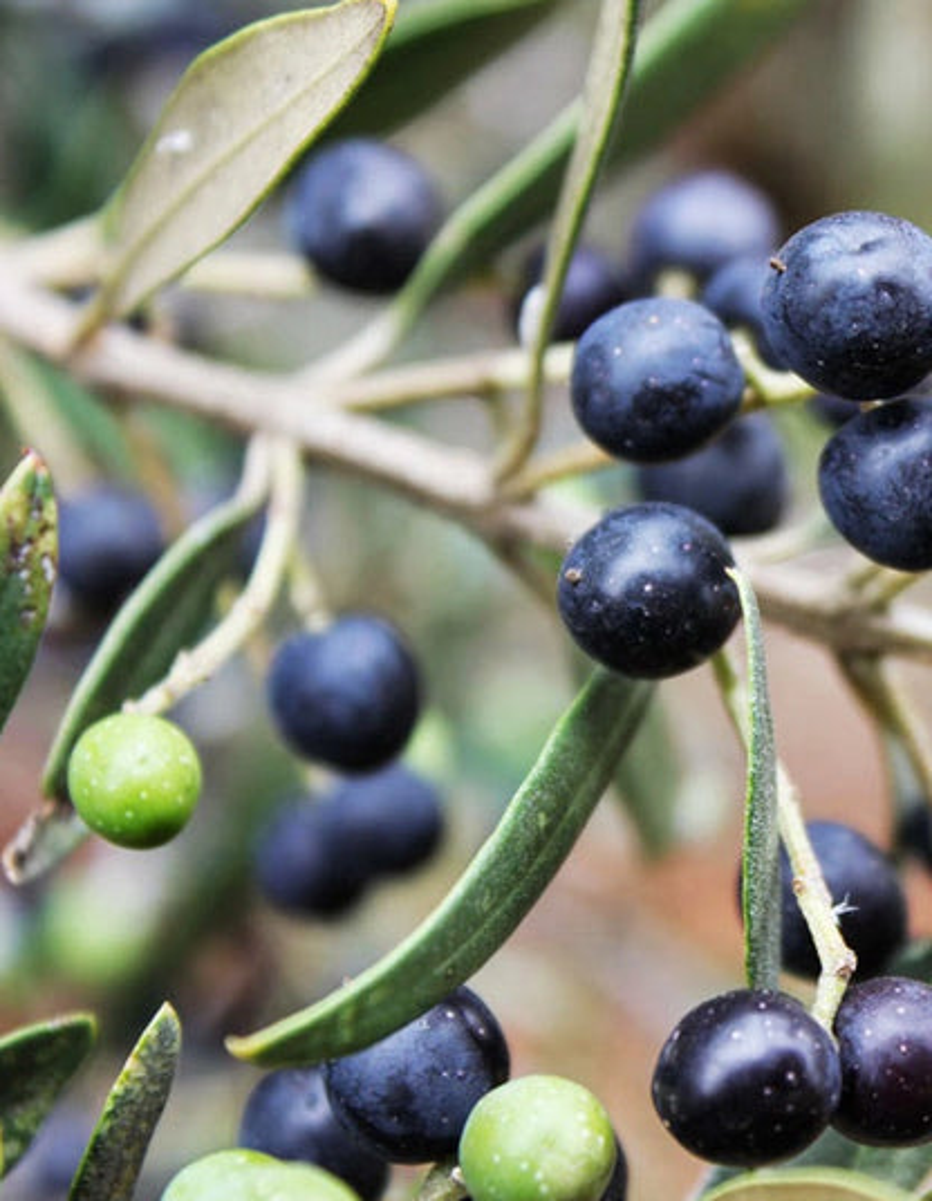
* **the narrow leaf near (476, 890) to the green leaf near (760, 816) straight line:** 20 millimetres
